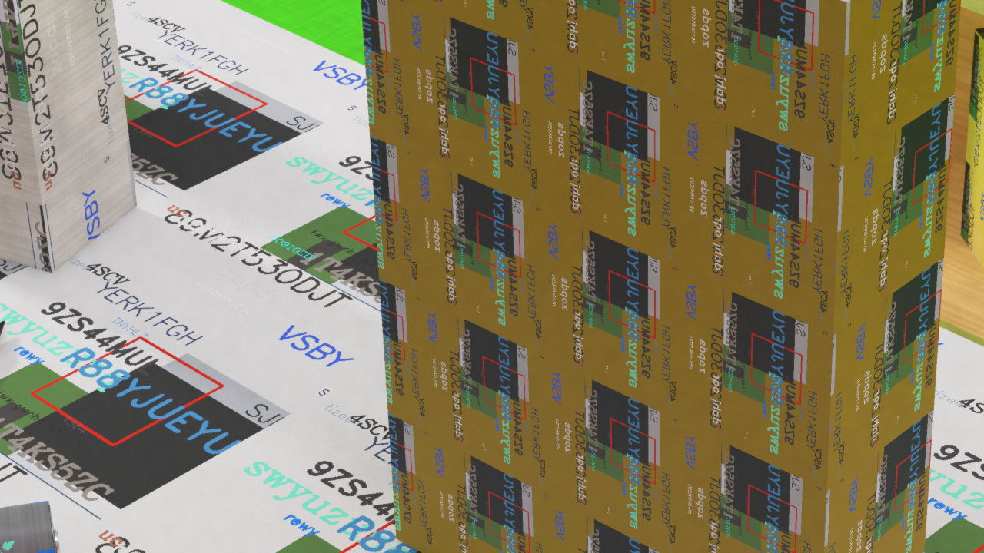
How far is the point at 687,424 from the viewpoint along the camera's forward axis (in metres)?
0.843

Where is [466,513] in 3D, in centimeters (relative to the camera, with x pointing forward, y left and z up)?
(94.6, 0.9, -8.4)

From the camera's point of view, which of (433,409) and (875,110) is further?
(433,409)

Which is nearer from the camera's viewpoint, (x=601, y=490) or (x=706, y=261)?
(x=706, y=261)

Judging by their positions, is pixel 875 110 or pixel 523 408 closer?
pixel 875 110

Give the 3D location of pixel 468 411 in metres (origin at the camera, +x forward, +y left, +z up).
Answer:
(0.920, 0.008, -0.046)

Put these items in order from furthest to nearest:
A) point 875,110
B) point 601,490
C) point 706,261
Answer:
point 601,490 > point 706,261 > point 875,110

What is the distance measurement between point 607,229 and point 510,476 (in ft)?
0.411

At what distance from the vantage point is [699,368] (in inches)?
32.60

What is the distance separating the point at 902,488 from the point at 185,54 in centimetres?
58.0

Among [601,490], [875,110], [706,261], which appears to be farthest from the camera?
[601,490]

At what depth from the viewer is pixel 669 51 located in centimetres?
77.9

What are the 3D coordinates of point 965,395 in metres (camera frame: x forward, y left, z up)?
(1.051, -0.186, -0.047)

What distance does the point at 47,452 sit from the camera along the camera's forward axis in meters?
1.038

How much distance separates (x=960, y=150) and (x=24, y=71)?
148.0 cm

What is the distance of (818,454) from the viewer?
0.807 meters

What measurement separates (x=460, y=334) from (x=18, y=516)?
17.6cm

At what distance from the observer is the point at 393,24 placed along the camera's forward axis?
861mm

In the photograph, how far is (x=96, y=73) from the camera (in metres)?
1.145

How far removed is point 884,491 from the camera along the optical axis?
2.756 feet

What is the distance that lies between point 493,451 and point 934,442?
0.654 ft

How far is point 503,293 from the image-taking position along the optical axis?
2.885 ft

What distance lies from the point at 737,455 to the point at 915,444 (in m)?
0.059
